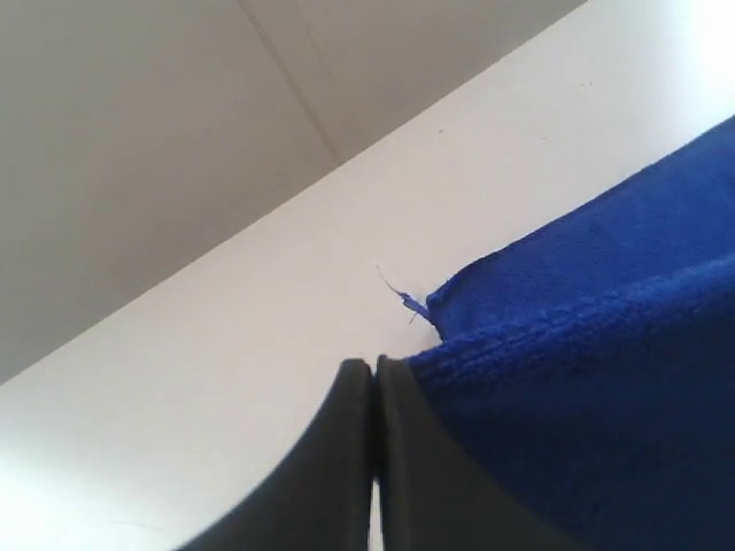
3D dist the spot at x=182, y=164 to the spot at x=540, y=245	35 cm
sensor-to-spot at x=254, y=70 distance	52 cm
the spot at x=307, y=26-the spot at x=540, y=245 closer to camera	The spot at x=540, y=245
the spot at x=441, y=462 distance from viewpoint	8 cm
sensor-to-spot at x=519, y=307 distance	34 cm
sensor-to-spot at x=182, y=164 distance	54 cm
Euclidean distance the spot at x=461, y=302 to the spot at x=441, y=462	29 cm
